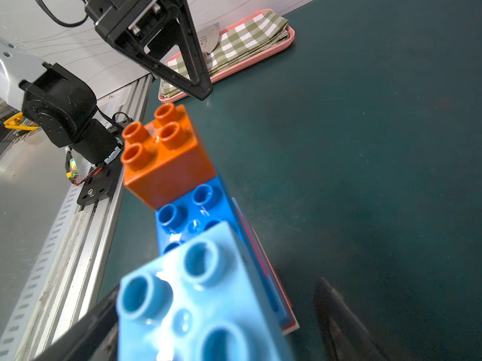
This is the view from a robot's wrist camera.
For horizontal centring in the photo, must the orange brick at (165, 158) travel left or right?
right

is the orange brick at (165, 158) less than 0.07m across
Return a boolean.
true

In camera-relative terms, what left/right, up/down and forward/back movement carries the blue brick at (191, 207) to the position of the orange brick at (165, 158)? Report lengths in meters.
0.010m to the left, 0.018m up, 0.005m back

